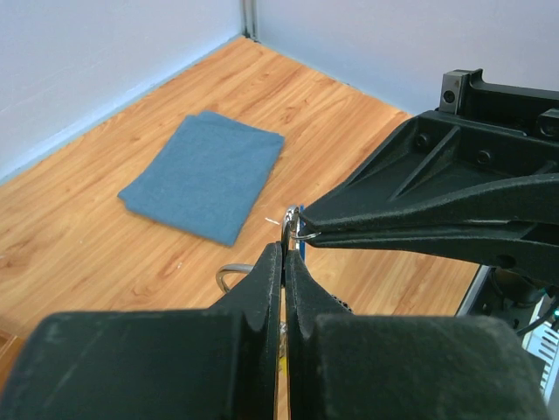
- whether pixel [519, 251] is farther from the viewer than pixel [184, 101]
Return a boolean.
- false
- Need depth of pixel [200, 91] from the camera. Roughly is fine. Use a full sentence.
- The depth of pixel [200, 91] is 73 cm.
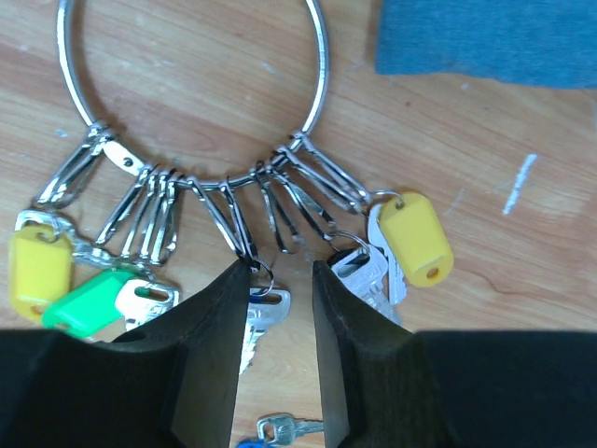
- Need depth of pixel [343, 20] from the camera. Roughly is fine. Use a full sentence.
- The depth of pixel [343, 20] is 12 cm.
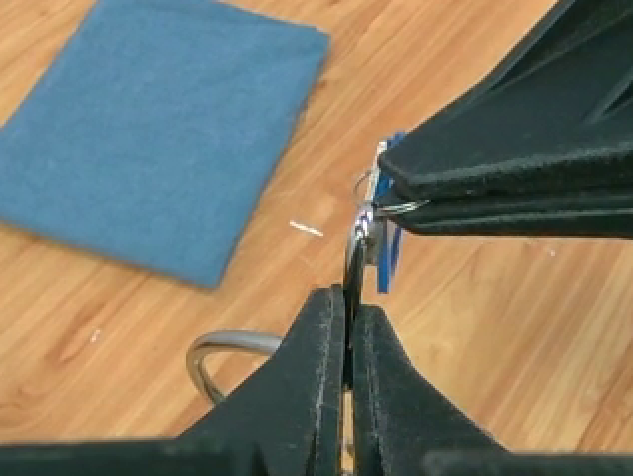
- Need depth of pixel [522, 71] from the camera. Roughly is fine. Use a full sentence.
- The depth of pixel [522, 71] is 15 cm.
